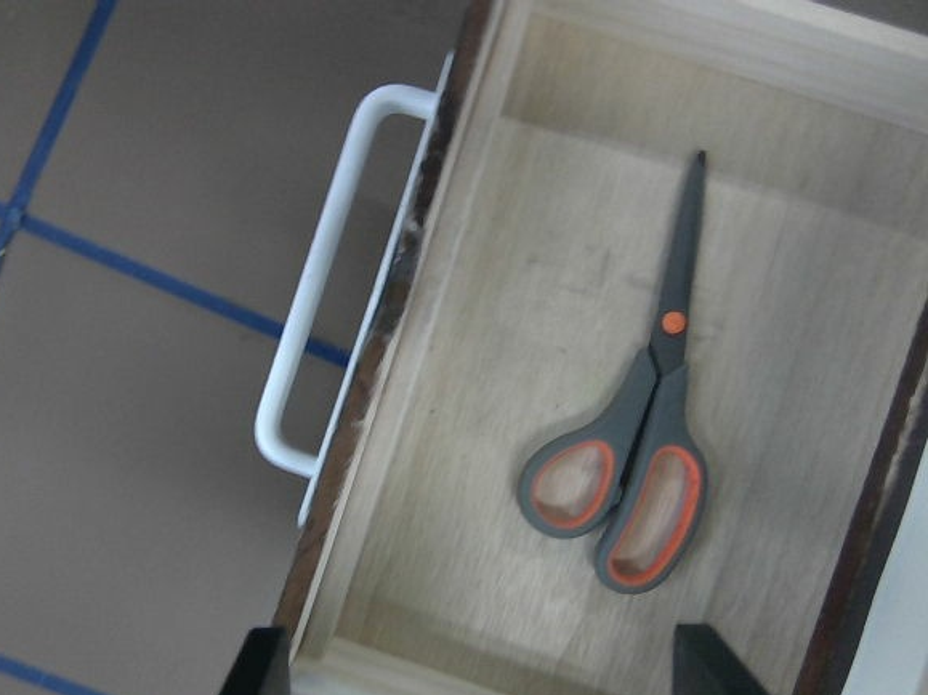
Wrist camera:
<question>Work out where to send the fingers, relative to themselves, to reach the white bar handle.</question>
<answer>left 2.4 cm / up 16.0 cm / forward 16.4 cm</answer>
<question>The scissors, left of the hand or right of it?</question>
<answer>right</answer>
<question>How much approach distance remains between the fingertips and the scissors?</question>
<answer>~17.2 cm</answer>
<question>To aim straight at the scissors, how far up or down in the gripper's frame should the gripper travel?</question>
<answer>up 0.3 cm</answer>
